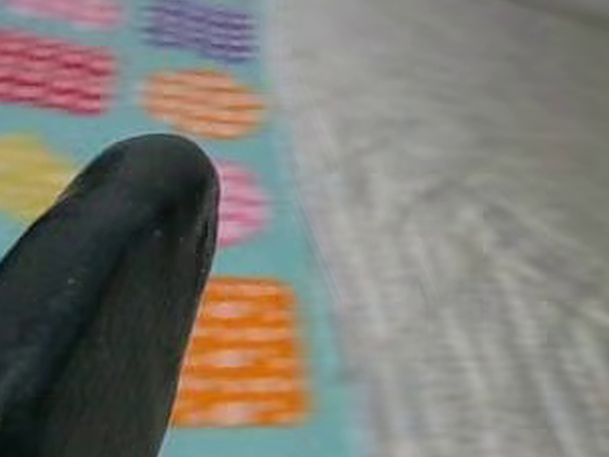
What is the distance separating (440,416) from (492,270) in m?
0.204

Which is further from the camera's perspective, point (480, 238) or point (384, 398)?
point (480, 238)

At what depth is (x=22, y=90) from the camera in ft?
2.592

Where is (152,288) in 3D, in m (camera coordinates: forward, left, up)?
(0.083, 0.014, -0.006)

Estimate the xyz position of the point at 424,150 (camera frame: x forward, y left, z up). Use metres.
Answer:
(0.917, -0.136, 0.089)

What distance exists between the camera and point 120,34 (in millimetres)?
921

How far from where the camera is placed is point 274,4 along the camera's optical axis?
1113 mm

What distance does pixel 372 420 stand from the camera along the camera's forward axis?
0.600m

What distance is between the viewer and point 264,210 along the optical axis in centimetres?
74.9

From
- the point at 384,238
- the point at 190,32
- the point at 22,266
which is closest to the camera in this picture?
the point at 22,266

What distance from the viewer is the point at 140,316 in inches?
3.18

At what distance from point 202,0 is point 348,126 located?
0.285 metres

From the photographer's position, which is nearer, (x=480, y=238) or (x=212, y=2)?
(x=480, y=238)

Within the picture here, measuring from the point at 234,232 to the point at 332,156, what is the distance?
0.598 ft

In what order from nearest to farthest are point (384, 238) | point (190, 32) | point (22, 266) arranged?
point (22, 266), point (384, 238), point (190, 32)

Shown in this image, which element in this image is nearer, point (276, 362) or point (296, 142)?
point (276, 362)

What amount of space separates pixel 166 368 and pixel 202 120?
75.8cm

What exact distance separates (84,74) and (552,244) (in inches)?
20.01

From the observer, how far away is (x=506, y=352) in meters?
0.690

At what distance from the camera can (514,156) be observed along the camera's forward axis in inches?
38.12

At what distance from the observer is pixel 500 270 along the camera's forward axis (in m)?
0.779

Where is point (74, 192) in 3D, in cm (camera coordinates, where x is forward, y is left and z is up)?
(8.6, 2.3, 0.4)

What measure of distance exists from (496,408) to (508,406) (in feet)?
0.039
